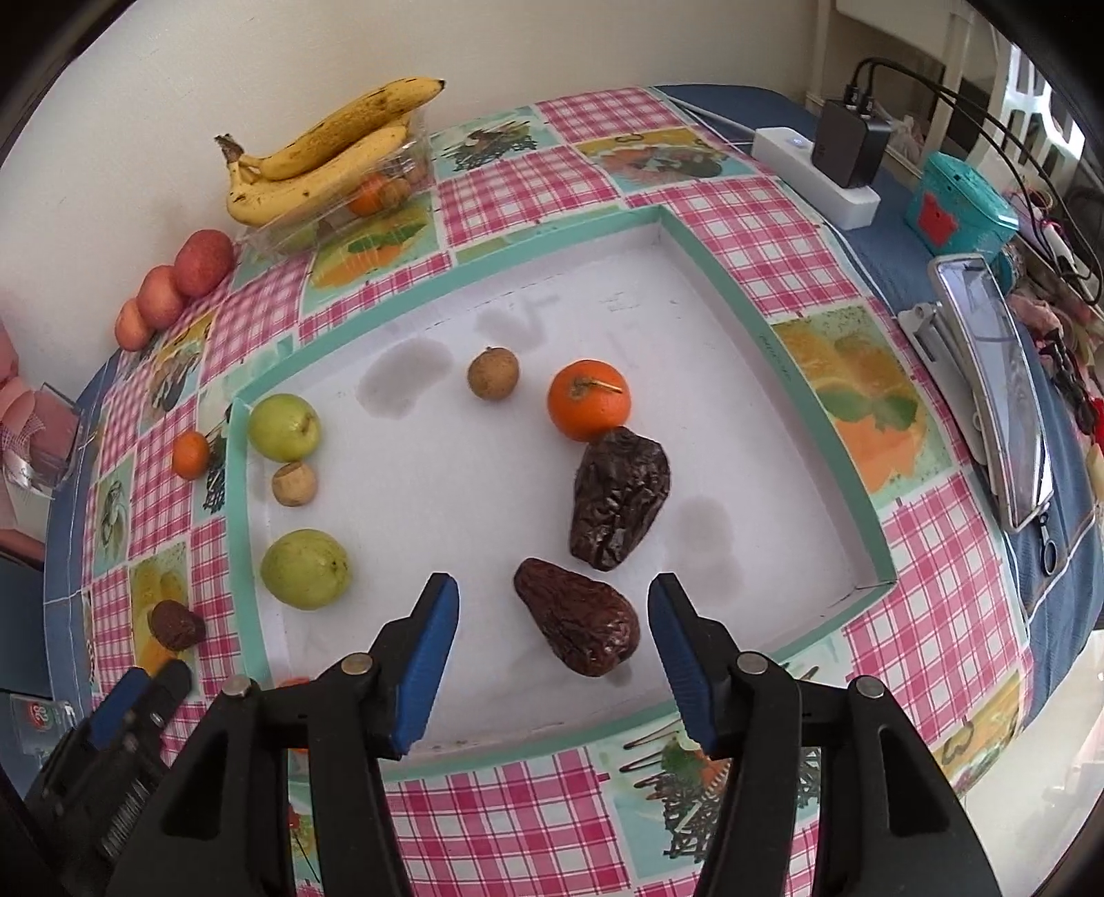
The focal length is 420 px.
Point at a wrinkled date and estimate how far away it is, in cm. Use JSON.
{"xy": [584, 618], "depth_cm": 14.3}
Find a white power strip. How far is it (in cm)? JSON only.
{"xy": [780, 148], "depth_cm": 22.7}
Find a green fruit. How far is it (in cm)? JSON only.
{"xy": [304, 568], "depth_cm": 16.0}
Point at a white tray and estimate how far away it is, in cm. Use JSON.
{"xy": [431, 477], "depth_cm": 20.2}
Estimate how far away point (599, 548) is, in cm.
16.1
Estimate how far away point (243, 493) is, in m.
0.204
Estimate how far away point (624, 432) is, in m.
0.164
